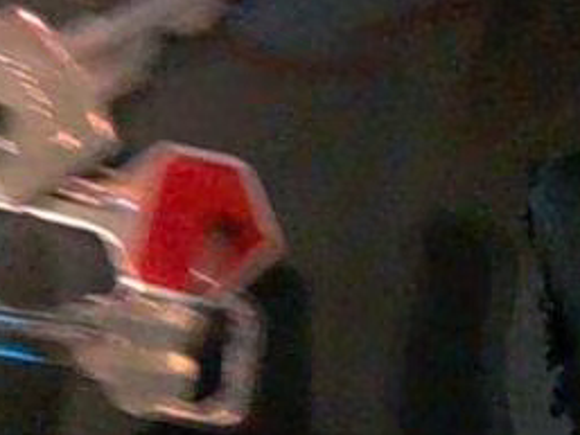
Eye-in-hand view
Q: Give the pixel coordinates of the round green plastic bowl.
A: no round green plastic bowl in view
